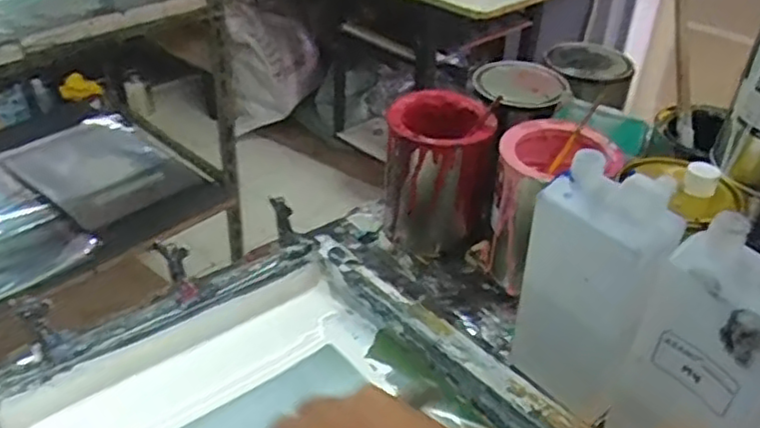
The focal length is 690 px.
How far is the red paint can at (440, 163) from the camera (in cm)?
73.8
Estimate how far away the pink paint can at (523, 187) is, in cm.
67.9
